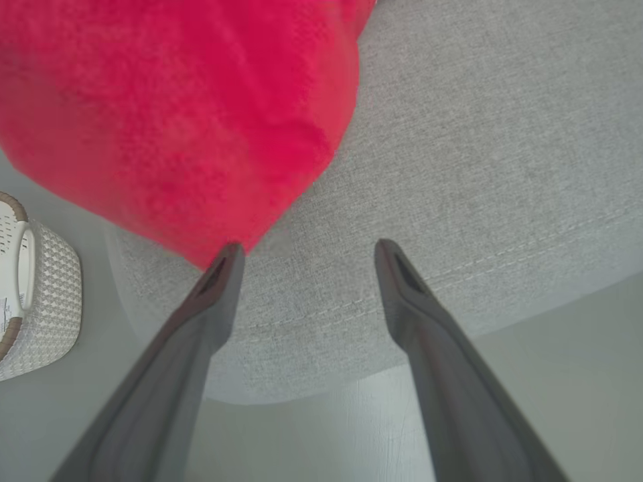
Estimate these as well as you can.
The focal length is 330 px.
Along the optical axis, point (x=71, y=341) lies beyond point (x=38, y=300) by 5.5 cm.
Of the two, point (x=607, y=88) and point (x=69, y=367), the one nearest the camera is point (x=607, y=88).
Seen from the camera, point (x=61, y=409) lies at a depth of 39.0 cm.
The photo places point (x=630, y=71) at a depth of 21.7 cm.
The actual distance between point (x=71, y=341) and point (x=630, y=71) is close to 58.3 cm.
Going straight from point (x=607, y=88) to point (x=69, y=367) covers 59.3 cm.
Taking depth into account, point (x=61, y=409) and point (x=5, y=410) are 8.4 cm apart.
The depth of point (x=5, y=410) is 38.5 cm.
